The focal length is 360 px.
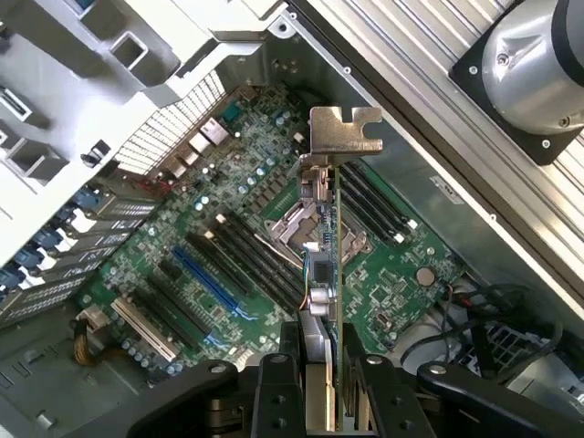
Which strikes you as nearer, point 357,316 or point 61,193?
point 61,193

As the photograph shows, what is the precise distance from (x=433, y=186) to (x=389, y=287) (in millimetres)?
141

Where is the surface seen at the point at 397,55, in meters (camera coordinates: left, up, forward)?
(-0.117, 0.188, 0.401)

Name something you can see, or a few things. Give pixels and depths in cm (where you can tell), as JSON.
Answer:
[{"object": "gpu", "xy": [337, 265]}, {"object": "CPU socket", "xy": [306, 224], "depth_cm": 38.1}]

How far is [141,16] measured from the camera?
393 millimetres

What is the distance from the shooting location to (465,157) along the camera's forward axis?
40.2 cm

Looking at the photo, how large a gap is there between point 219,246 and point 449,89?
0.308 meters

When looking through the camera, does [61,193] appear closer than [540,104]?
Yes

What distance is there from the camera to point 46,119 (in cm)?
38.7

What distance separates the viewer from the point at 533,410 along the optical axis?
0.090 meters

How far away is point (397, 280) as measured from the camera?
389mm

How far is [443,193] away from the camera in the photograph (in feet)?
0.922

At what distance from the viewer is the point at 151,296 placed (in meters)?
0.381

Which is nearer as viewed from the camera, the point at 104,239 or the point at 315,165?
the point at 315,165

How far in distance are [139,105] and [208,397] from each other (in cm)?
19.5

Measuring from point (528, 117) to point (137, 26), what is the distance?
1.426ft

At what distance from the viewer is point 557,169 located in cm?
40.6

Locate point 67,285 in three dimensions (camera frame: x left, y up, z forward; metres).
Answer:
(0.215, -0.060, 0.342)
